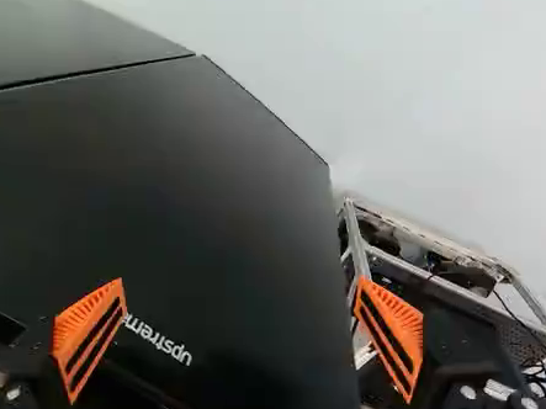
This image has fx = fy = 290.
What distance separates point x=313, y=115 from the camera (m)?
About 0.834 m.

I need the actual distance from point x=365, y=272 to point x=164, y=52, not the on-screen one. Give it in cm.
It comes to 63.5 cm.

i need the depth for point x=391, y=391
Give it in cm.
That's 53.2 cm.

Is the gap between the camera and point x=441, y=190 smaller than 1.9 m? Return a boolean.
true

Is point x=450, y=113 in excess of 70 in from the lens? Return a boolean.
false

